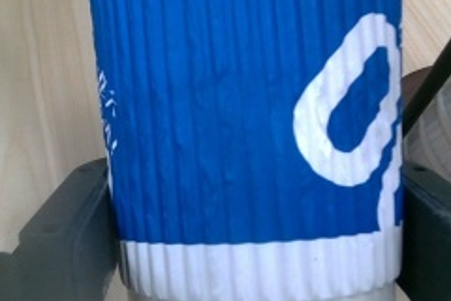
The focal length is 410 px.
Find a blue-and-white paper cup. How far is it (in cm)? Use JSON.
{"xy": [248, 111], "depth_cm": 5.6}
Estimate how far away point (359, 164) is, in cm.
6.0
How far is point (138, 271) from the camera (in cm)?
6.7
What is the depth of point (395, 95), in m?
0.065
